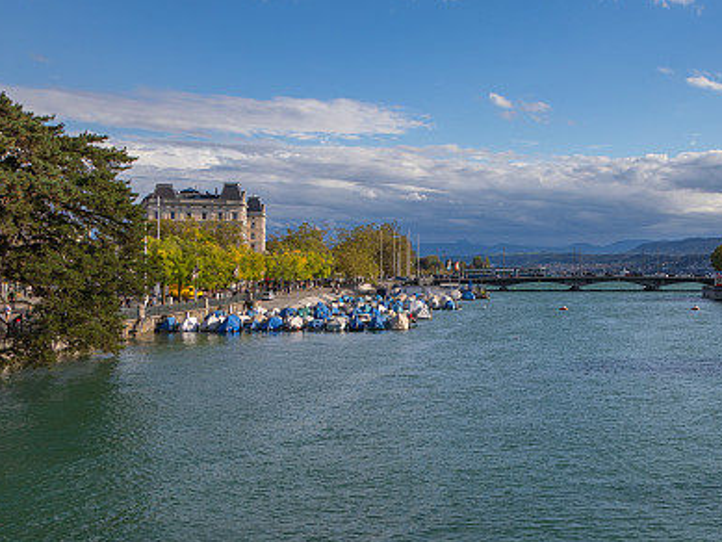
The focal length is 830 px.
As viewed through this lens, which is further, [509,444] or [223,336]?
[223,336]

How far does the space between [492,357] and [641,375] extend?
14787mm

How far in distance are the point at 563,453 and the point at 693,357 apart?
35.2 m

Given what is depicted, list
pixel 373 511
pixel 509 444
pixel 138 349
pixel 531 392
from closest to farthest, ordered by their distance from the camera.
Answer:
pixel 373 511, pixel 509 444, pixel 531 392, pixel 138 349

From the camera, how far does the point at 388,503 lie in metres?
25.2

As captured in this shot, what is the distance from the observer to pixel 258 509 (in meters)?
25.3

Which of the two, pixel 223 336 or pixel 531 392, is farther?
pixel 223 336

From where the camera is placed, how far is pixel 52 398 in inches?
1796

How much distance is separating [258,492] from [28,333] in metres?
29.2

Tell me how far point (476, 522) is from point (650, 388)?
2659 cm

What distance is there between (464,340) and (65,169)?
128 feet

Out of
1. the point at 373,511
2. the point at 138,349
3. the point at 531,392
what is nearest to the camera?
the point at 373,511

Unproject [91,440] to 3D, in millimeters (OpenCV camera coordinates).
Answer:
(-10236, 6585, 35550)

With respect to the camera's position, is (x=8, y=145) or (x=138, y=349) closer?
(x=8, y=145)

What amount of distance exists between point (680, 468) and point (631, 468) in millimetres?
1670

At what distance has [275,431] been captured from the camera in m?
36.8

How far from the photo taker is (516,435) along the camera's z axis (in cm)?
3435

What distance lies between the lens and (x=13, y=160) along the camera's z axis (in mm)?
51569

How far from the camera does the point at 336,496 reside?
26.4 metres

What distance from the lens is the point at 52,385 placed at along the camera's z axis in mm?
49911

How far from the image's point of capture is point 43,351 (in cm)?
5156

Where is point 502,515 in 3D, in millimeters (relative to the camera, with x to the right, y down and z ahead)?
(4053, 6903, 23679)

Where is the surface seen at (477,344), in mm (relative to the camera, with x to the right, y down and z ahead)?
(10684, 6613, 74872)
